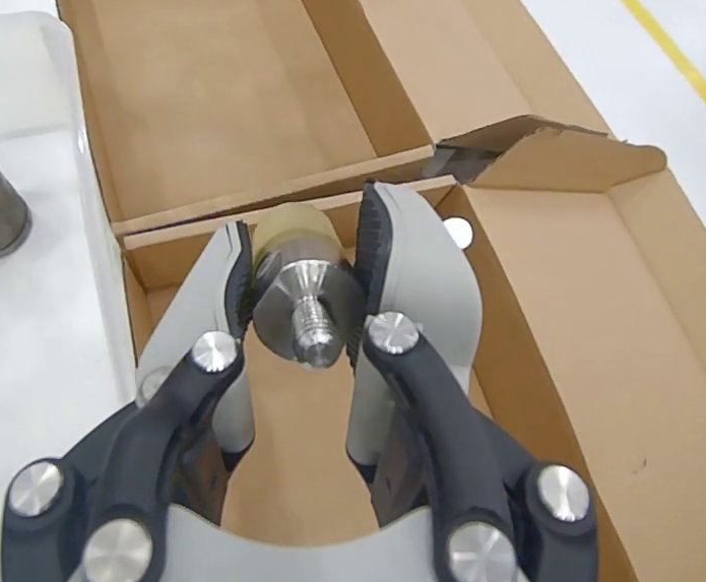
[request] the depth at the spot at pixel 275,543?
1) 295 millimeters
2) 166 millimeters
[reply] 1
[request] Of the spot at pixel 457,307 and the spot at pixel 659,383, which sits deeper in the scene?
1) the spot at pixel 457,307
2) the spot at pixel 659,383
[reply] 2
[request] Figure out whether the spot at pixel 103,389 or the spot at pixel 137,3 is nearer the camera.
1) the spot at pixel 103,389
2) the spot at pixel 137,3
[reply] 1
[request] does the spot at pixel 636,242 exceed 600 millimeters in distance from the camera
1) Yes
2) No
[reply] 2
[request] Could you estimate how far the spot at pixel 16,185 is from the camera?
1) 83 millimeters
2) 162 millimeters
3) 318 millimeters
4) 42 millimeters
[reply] 3
